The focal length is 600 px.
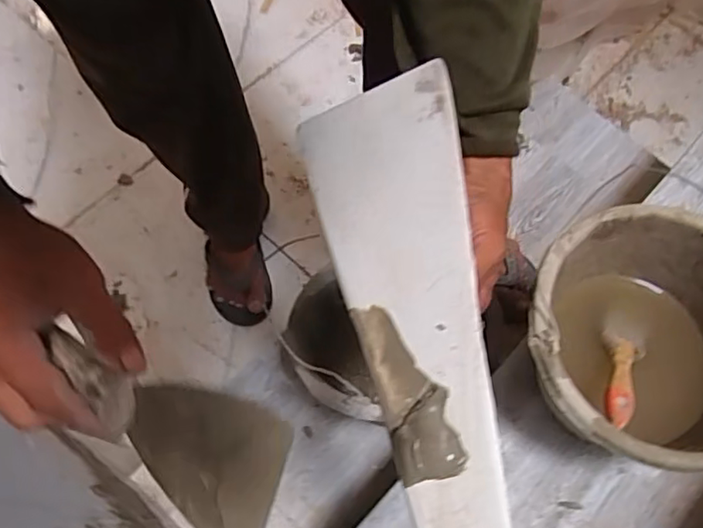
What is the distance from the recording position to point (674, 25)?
1304 millimetres

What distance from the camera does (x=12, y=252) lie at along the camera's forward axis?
34.3 cm

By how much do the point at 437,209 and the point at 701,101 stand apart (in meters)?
1.164

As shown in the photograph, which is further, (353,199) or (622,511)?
(622,511)

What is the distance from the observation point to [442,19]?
1.329 ft

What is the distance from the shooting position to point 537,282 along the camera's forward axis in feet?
1.657

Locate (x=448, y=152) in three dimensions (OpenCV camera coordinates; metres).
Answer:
(0.059, -0.065, 0.356)

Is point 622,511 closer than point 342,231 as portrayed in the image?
No

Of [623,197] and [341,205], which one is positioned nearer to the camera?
[341,205]

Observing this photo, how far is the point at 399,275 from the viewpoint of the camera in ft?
1.144

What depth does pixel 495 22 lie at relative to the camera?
393mm

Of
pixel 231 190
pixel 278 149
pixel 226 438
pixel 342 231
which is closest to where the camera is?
pixel 226 438

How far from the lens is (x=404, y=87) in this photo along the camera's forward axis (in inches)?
14.92

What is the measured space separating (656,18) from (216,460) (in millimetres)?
1405

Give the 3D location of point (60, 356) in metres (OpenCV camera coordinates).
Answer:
(-0.156, 0.052, 0.342)

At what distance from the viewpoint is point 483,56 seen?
1.302 feet

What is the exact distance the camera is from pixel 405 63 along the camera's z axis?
433mm

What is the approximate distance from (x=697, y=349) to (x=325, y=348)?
1.377ft

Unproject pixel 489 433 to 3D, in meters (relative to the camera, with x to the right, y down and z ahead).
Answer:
(0.072, 0.087, 0.297)

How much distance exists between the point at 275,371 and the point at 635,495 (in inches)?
18.75

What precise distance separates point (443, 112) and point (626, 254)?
31.7cm

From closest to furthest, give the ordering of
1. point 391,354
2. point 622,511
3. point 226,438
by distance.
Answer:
point 226,438 < point 391,354 < point 622,511

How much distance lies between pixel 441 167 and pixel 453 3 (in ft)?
0.394
